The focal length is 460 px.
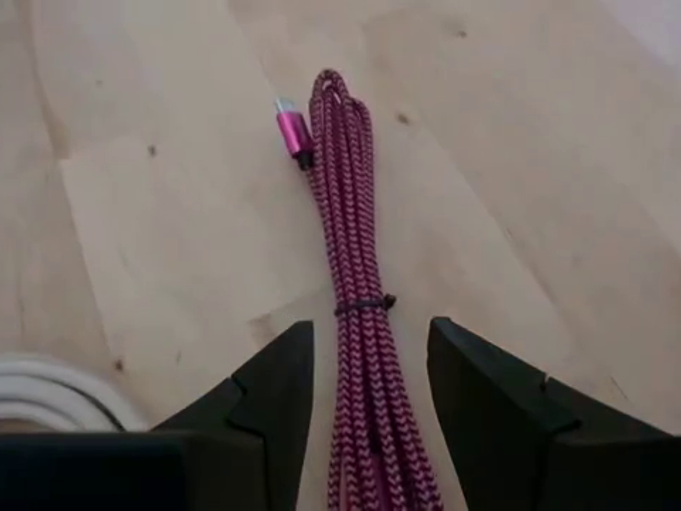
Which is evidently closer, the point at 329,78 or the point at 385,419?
the point at 385,419

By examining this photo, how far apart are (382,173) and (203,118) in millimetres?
77

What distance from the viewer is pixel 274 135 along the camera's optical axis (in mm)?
180

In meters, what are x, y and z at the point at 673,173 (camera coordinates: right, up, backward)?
(0.118, 0.029, -0.166)

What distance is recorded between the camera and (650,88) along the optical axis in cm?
18.0

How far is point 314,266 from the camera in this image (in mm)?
159

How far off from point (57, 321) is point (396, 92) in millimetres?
153

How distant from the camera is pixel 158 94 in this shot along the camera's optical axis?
0.626ft

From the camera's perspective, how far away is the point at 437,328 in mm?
98

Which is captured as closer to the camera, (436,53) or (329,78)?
(329,78)

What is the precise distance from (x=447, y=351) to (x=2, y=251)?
16.8 cm

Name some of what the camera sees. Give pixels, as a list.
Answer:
- pink braided cable (353, 291)

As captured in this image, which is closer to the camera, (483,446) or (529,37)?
(483,446)

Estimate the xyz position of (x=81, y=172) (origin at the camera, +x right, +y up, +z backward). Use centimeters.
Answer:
(-10.3, 3.3, -17.8)

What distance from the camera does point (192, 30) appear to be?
20.3 cm

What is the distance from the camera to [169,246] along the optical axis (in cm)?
16.4

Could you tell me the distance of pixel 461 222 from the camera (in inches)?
6.41

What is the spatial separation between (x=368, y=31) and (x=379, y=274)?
11.1 cm
